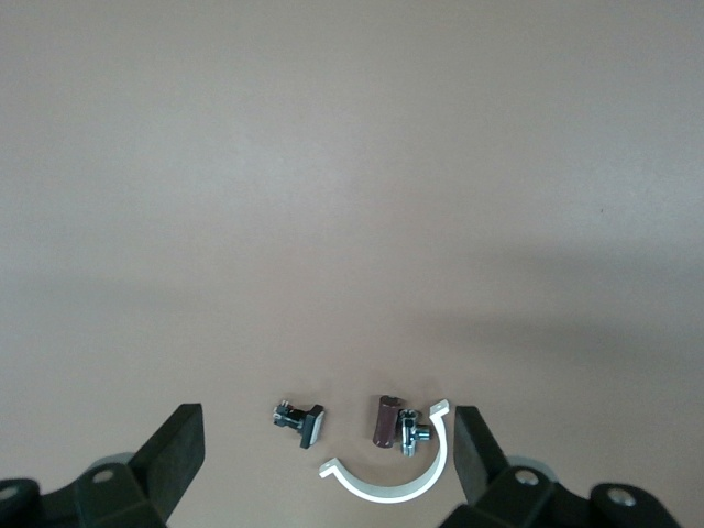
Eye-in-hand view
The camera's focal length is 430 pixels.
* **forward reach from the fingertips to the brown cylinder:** 37.4 centimeters.
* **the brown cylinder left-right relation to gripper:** Right.
